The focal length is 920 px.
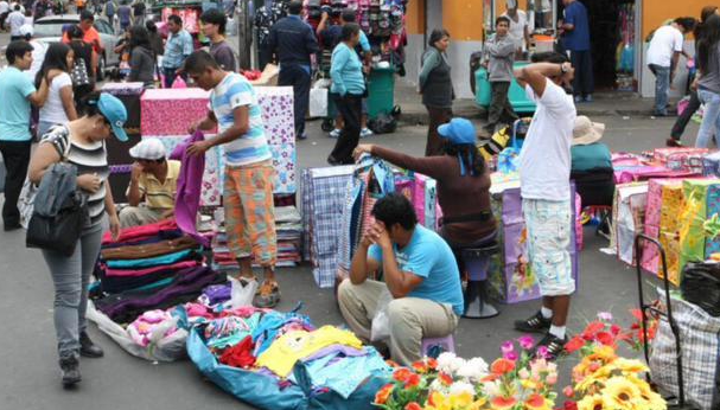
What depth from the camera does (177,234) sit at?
7497 millimetres

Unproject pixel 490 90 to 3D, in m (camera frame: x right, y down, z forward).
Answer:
(2.07, -1.81, 14.54)

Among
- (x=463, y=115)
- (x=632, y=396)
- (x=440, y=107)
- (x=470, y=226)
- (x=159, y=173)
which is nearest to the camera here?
(x=632, y=396)

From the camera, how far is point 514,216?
6906mm

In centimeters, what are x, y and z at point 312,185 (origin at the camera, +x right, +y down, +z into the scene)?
(-38, -16, 740)

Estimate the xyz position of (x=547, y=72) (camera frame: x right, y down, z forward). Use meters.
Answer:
(1.15, -0.81, 5.64)

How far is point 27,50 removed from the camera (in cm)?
876

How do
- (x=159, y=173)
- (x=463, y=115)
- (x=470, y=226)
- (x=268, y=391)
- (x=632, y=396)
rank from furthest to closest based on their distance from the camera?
(x=463, y=115)
(x=159, y=173)
(x=470, y=226)
(x=268, y=391)
(x=632, y=396)

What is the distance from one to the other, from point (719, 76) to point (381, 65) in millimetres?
5301

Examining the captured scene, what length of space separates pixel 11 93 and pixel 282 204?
9.13 ft

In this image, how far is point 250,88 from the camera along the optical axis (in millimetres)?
6903

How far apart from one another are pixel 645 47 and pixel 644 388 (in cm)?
1413

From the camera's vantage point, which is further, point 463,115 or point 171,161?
point 463,115

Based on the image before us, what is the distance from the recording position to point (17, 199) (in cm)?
906

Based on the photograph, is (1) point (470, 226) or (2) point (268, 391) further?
(1) point (470, 226)

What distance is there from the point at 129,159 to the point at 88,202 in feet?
13.0

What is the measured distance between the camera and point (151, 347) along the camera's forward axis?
598 cm

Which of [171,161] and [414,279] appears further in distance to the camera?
[171,161]

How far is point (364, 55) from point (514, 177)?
7232 millimetres

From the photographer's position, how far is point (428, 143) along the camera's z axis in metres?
11.6

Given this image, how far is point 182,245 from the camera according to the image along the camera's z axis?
288 inches

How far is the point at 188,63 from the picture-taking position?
678 centimetres

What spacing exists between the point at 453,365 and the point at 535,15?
12.1 meters
